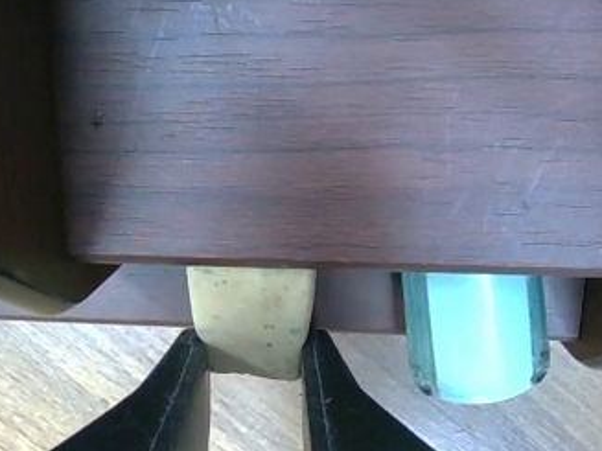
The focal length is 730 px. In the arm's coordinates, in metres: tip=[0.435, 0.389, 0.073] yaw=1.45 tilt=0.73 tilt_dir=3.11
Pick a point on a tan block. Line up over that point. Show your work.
Tan block: at (251, 317)
Where the gripper would land: (257, 347)
Error right in the picture ≈ 0.001 m
Error up in the picture ≈ 0.010 m
Picture right, in the arm's axes = (cos(yaw), sin(yaw)) = (cos(1.45), sin(1.45)) = (0.121, 0.993)
Picture up, in the arm's axes = (-sin(yaw), cos(yaw)) = (-0.993, 0.121)
Move = error right × picture right + error up × picture up = 0.001 × (0.121, 0.993) + 0.010 × (-0.993, 0.121) = (-0.010, 0.002) m
Goal = tip + move = (0.435, 0.389) + (-0.010, 0.002) = (0.425, 0.391) m
Length of the move = √((-0.010)² + 0.002²) = 0.010 m
Lined up already (within 0.02 m)? 0.010 < 0.02, so yes
